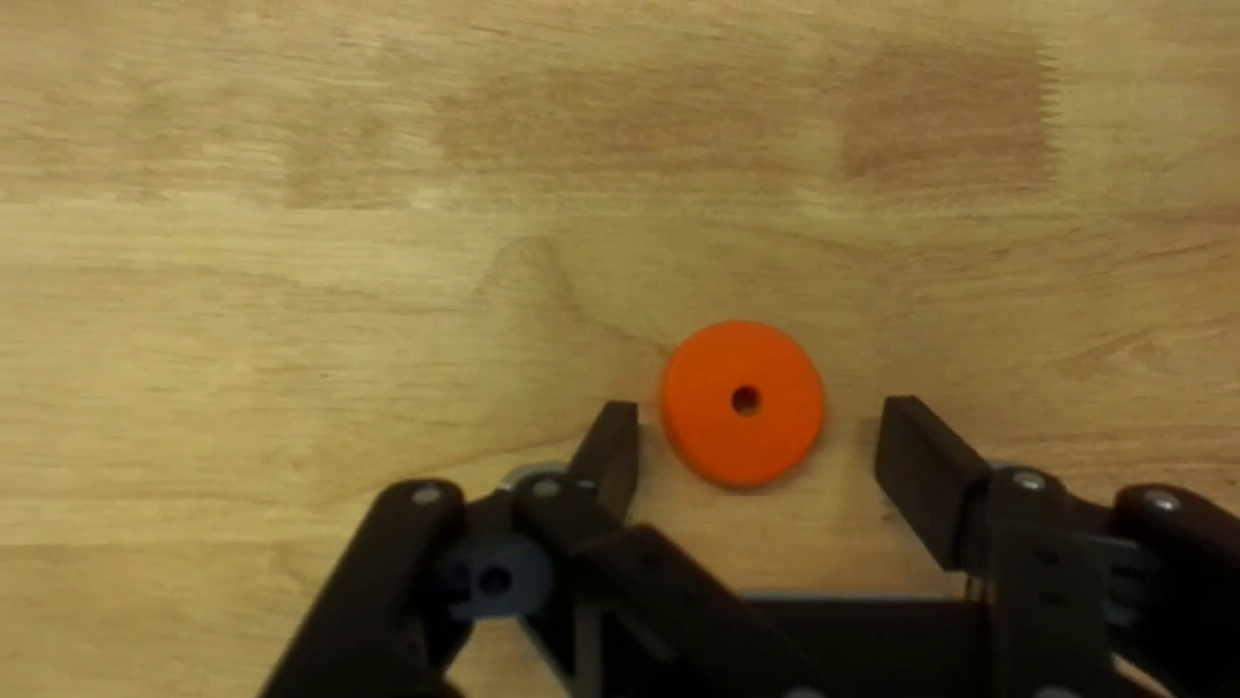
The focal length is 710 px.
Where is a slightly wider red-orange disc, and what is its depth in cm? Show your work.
Position in the image: (742, 408)
Opposite edges: (704, 328), (777, 475)
Apparent span = sqrt((777 - 704)^2 + (475 - 328)^2) = 164 px
Physical span ≈ 3.6 cm
Depth = focal length * physical span / apparent span = 710 * 3.6 / 164 = 15.6 cm
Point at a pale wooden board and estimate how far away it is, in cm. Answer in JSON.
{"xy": [385, 219], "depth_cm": 17.0}
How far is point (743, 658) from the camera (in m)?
0.07
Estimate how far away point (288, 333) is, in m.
0.16
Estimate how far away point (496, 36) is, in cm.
17.9
